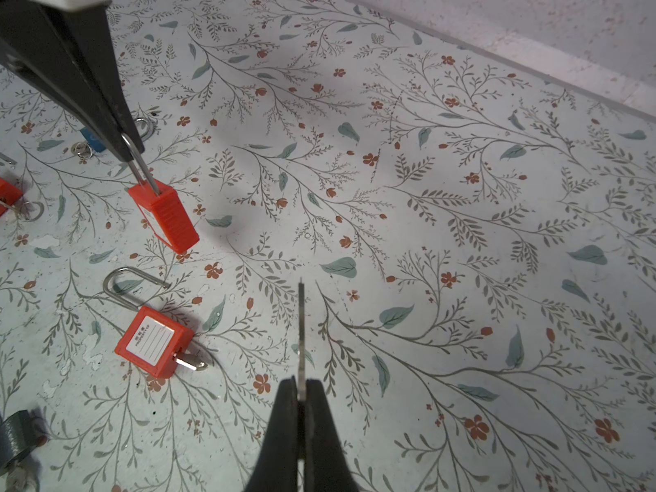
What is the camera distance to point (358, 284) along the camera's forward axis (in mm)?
257

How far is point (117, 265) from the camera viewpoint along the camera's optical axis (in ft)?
0.829

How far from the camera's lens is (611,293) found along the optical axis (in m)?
0.264

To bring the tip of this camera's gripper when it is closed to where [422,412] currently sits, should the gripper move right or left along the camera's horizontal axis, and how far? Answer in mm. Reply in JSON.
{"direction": "right", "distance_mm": 81}

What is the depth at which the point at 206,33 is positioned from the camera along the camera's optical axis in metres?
0.397

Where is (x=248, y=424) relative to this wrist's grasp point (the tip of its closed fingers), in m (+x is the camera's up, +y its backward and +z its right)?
(-0.080, -0.115, -0.052)

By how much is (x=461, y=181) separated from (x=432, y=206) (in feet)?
0.149

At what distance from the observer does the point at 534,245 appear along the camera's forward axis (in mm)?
280

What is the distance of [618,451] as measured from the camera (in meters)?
0.218

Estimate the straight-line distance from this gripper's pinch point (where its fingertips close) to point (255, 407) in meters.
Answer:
0.147

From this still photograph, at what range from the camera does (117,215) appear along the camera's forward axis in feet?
0.896

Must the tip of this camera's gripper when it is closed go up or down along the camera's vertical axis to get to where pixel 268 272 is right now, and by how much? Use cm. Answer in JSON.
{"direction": "up", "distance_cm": 2.5}

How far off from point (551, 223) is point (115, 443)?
0.420 meters

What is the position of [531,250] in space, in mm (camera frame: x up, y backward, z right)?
(-4, -277, 187)

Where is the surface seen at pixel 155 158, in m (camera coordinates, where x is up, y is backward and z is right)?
(0.096, -0.304, -0.204)

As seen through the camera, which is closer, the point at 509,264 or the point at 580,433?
the point at 580,433

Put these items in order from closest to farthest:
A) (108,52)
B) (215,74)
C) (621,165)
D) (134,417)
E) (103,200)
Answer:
1. (108,52)
2. (134,417)
3. (103,200)
4. (621,165)
5. (215,74)

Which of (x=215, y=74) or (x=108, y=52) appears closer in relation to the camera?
(x=108, y=52)

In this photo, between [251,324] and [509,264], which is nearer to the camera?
[251,324]

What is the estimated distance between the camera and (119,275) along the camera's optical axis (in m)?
0.249

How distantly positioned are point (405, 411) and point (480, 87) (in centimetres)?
36.1

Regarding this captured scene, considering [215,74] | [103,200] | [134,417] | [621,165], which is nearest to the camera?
[134,417]

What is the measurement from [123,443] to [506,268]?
1.138 feet

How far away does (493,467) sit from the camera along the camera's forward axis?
21.0 cm

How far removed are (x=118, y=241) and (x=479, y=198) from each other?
1.220 feet

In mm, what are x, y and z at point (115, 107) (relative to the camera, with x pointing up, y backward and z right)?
(74, -144, -121)

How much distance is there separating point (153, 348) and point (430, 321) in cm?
22.9
